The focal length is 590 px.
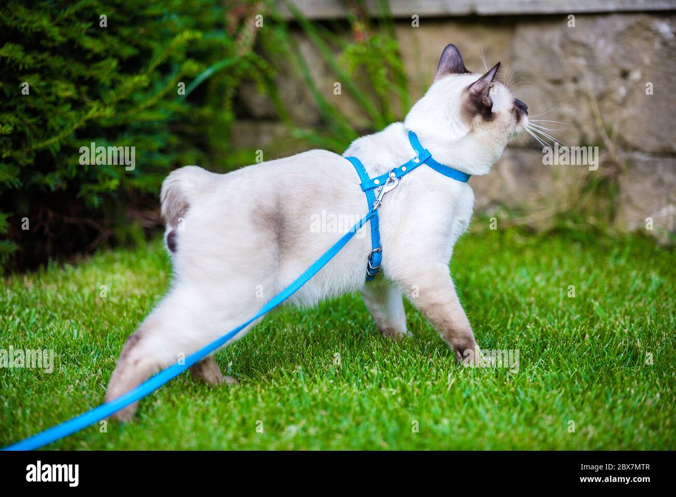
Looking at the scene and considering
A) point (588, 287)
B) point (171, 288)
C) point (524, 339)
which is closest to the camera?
point (171, 288)

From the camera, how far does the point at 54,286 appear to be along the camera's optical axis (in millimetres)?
3516

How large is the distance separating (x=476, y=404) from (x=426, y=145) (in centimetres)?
104

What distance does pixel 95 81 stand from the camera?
3.70 m

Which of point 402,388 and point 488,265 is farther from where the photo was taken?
point 488,265

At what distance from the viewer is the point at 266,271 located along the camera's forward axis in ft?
6.91

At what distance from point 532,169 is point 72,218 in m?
3.32

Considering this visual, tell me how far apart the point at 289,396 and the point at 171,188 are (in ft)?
2.95

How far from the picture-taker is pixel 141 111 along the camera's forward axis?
3.81 metres

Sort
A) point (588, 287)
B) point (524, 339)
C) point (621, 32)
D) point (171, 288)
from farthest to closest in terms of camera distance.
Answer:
point (621, 32)
point (588, 287)
point (524, 339)
point (171, 288)

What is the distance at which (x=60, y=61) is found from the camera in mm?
3348

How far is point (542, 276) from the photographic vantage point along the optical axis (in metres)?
3.56

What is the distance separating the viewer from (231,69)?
478 cm

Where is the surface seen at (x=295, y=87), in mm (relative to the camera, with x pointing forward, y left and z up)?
(5172, 378, 1417)

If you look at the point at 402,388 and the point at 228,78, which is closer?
the point at 402,388

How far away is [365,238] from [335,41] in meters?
3.15

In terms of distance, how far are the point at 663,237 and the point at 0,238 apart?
432 centimetres

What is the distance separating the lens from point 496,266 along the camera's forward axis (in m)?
3.75

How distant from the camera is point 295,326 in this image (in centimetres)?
304

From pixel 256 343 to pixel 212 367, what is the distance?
0.46 metres

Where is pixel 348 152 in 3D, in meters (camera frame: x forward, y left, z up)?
(2.54, -0.05, 0.42)

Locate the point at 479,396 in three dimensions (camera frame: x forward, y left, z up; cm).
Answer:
(218, -53, -55)

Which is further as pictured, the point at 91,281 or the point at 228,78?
the point at 228,78
